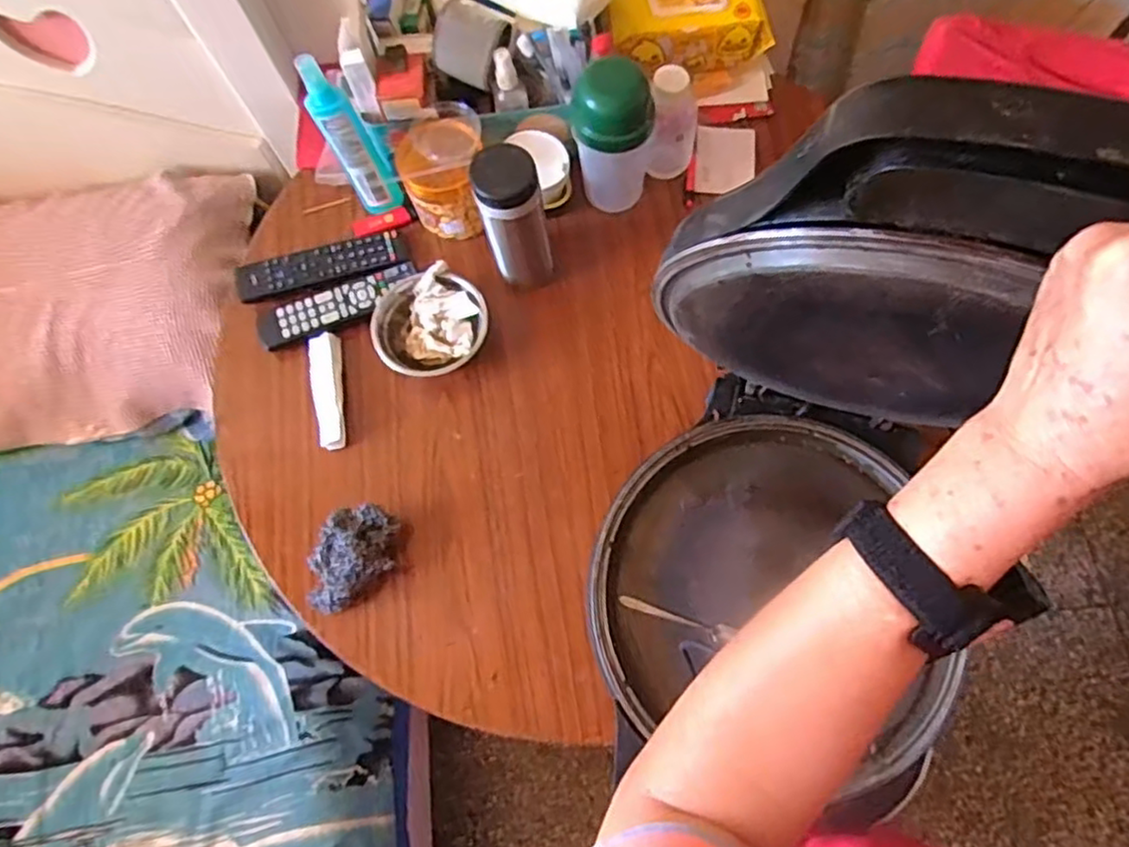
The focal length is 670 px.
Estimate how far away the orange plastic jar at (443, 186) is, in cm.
78.5
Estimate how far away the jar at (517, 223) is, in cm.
72.9
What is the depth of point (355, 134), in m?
0.723
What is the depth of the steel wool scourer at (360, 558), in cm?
67.8
